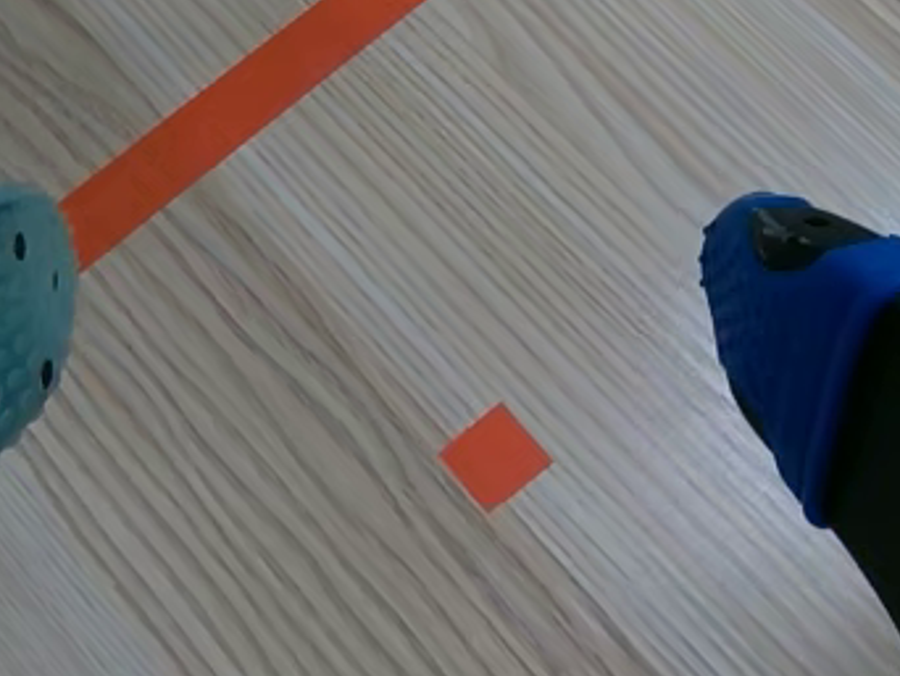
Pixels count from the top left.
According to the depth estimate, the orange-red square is 25 centimetres from the camera.
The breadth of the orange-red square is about 2 centimetres.
